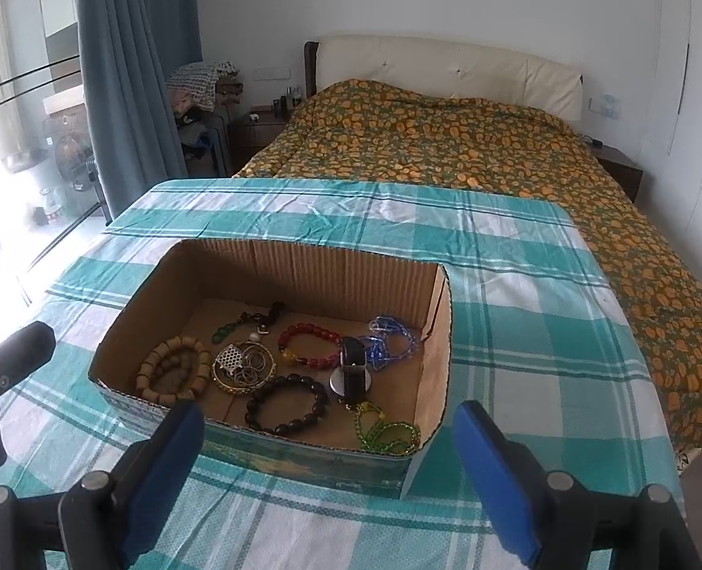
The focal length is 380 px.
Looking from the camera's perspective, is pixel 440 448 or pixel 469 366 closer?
pixel 440 448

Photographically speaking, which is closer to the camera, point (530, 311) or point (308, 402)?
point (308, 402)

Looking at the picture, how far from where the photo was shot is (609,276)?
94.8 cm

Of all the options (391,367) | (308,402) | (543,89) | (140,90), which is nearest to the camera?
(308,402)

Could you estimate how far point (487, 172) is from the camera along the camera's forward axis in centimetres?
150.1

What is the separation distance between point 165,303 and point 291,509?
0.835ft

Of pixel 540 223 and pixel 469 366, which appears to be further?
pixel 540 223

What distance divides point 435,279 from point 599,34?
258.1 centimetres

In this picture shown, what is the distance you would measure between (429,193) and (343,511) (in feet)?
1.882

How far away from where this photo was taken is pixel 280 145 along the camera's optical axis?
1.739 metres

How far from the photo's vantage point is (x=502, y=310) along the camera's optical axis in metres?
0.438

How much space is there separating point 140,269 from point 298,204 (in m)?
0.288

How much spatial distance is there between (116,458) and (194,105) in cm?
222.7

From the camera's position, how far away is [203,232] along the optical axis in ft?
1.921

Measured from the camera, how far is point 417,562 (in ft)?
0.742

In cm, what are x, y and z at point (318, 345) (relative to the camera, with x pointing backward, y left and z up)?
(-39.7, 3.4, -6.4)

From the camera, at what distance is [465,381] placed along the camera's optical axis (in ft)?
1.182

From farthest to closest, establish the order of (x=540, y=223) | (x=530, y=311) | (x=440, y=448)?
1. (x=540, y=223)
2. (x=530, y=311)
3. (x=440, y=448)

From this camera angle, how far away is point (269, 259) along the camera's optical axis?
392mm

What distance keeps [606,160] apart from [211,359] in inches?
96.63

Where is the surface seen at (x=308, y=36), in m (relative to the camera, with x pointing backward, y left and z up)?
(-2.046, 0.243, 1.602)

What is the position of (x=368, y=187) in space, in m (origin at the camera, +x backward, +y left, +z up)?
(-0.703, -0.034, 0.184)

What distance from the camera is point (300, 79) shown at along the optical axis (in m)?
2.241
